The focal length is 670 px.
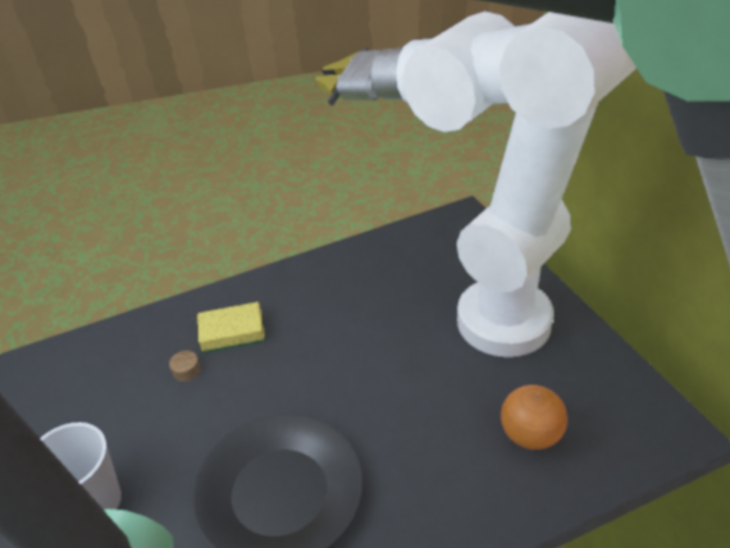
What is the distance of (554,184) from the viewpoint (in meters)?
0.75

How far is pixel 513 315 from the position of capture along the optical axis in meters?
0.90

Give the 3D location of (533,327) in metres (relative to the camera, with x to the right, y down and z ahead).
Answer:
(0.228, 0.074, 0.909)

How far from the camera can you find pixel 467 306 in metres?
0.95

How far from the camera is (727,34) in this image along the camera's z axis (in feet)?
0.77

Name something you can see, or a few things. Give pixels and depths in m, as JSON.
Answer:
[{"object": "sponge", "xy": [231, 327], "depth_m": 0.953}, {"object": "cylinder", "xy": [185, 366], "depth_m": 0.912}]

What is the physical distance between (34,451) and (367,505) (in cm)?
42.6

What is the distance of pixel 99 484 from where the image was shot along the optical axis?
0.72m

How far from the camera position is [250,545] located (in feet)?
2.37

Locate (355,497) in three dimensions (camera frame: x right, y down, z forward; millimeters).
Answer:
(-11, 256, 752)

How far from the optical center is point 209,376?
923 mm

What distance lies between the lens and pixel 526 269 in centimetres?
79.9
